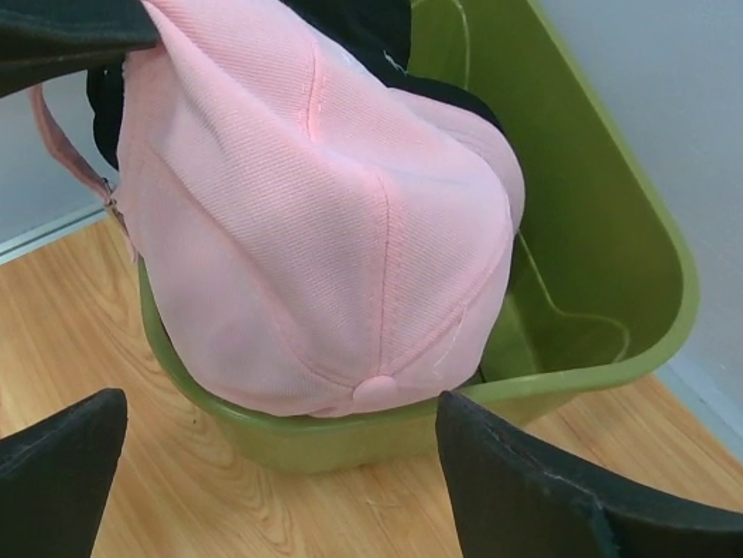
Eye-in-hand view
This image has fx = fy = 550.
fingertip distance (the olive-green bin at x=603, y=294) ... 270 millimetres
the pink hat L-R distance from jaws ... right 12 millimetres
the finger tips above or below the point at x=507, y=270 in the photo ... below
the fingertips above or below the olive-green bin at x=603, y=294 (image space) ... below
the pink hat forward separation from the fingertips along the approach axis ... 42 millimetres
